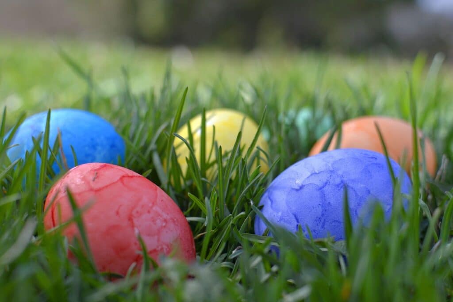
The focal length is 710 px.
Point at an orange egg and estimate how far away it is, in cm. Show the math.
Location: (372, 142)
Edges: (325, 133), (434, 149)
Apparent span = √((434 - 325)² + (149 - 133)²) = 110 px
Physical span ≈ 5.2 cm
Distance from the camera = focal length · physical span / apparent span = 710 · 5.2 / 110 = 33.6 cm
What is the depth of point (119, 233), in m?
0.242
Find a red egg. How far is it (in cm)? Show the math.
Location: (120, 215)
Edges: (52, 187), (194, 250)
Apparent span = √((194 - 52)² + (250 - 187)²) = 155 px
Physical span ≈ 5.4 cm
Distance from the camera = focal length · physical span / apparent span = 710 · 5.4 / 155 = 24.7 cm
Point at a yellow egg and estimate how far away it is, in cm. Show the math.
Location: (221, 135)
Edges: (174, 142), (261, 135)
Apparent span = √((261 - 174)² + (142 - 135)²) = 87 px
Physical span ≈ 4.1 cm
Distance from the camera = focal length · physical span / apparent span = 710 · 4.1 / 87 = 33.5 cm
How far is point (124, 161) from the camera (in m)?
0.326
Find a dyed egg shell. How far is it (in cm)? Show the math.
Location: (326, 191)
Edges: (256, 218), (402, 170)
Apparent span = √((402 - 256)² + (218 - 170)²) = 154 px
Physical span ≈ 5.8 cm
Distance from the camera = focal length · physical span / apparent span = 710 · 5.8 / 154 = 26.7 cm
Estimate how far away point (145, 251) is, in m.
0.237
